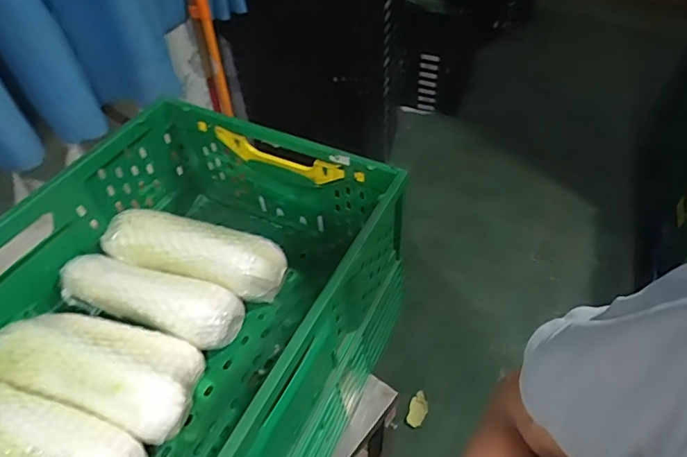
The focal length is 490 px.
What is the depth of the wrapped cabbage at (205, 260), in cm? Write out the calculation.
Endpoints: (109, 222), (284, 278)
Physical size ≈ 26.4 cm
Apparent size = √((284 − 109)² + (278 − 222)²) = 184 px
Distance from the camera = focal length × physical size ÷ apparent size = 490 × 26.4 ÷ 184 = 70.3 cm
